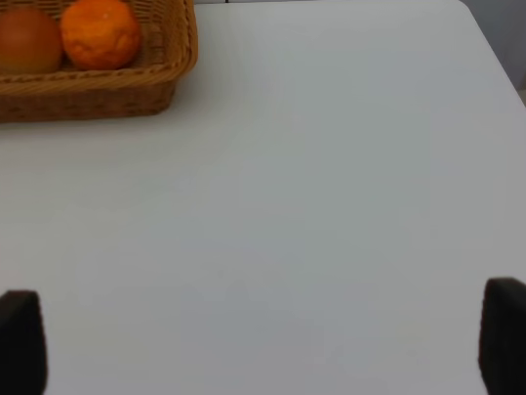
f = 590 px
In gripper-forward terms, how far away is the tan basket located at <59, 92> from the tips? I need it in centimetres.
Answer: 35.9 centimeters
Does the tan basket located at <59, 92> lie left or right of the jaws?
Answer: left
